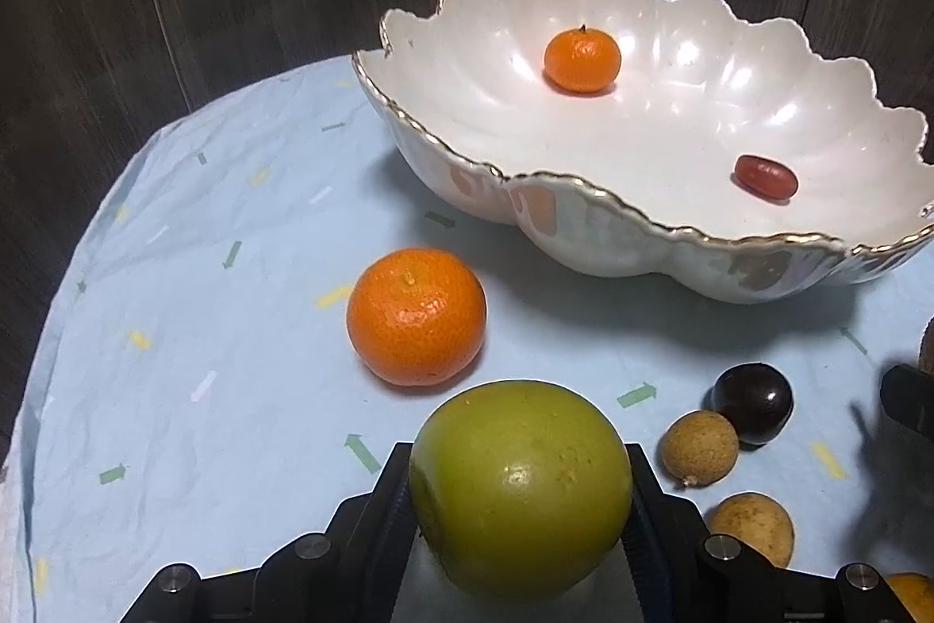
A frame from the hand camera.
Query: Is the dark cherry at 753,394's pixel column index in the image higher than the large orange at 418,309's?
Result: yes
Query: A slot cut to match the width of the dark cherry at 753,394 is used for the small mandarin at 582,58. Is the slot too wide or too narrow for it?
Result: too narrow
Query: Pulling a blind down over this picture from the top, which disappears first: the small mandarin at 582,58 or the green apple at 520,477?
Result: the small mandarin
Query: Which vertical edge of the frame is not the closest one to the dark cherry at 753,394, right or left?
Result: left
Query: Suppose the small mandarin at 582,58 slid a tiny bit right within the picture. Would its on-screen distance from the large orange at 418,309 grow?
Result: yes
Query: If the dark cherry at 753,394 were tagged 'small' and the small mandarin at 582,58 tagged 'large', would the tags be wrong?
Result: no
